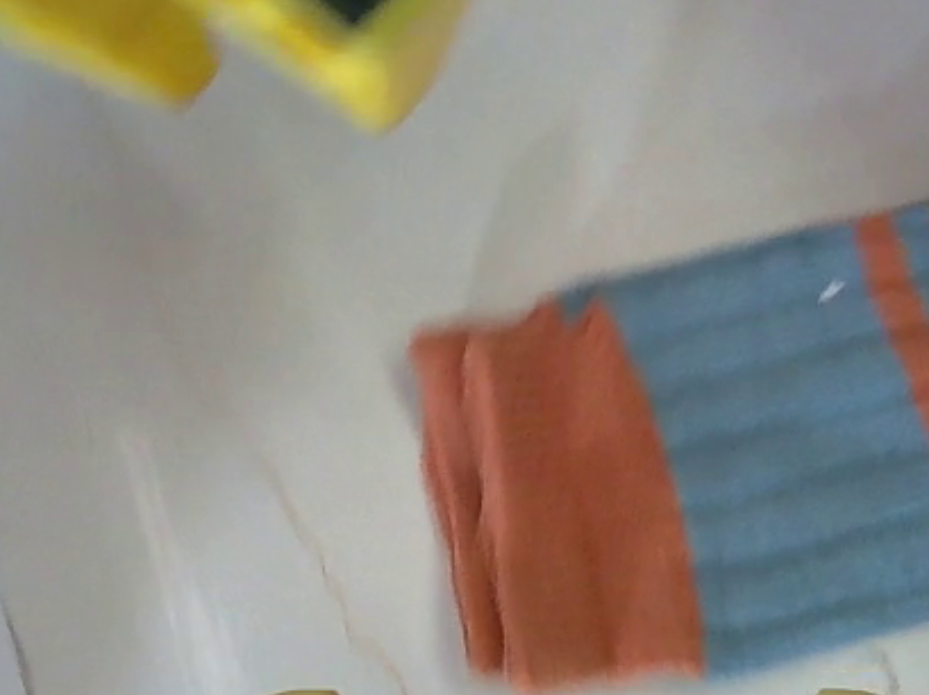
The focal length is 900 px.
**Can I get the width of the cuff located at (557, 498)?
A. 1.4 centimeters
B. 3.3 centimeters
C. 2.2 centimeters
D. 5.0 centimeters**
D.

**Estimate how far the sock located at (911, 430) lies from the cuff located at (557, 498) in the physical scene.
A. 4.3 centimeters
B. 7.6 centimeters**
B.

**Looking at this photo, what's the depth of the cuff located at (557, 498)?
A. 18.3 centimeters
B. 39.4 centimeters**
A.

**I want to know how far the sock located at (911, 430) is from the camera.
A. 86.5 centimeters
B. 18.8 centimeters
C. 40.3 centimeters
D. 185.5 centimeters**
B.

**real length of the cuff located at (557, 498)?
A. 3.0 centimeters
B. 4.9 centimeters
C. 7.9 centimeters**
C.

